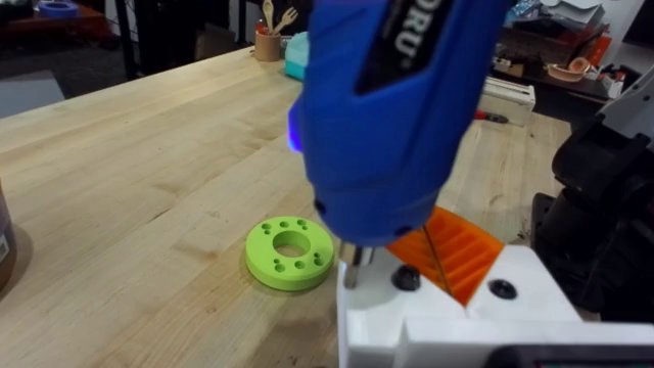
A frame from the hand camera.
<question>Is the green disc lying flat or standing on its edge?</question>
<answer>The green disc is lying flat on the wooden surface.</answer>
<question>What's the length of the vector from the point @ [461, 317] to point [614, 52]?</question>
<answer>About 217.4 cm apart.</answer>
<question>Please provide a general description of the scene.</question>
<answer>The photograph shows a light wooden work surface, with a green disc containing several holes resting on it. A blue tool-like object with a dark label and a white fixture with an orange ribbed part occupy the foreground. Assorted items, including wooden utensils in a holder, are visible in the background.</answer>
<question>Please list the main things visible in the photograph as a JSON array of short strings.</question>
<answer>["wooden work surface", "green disc with holes", "blue object with a dark label", "white fixture", "orange ribbed part", "wooden utensils in a holder", "turquoise object"]</answer>
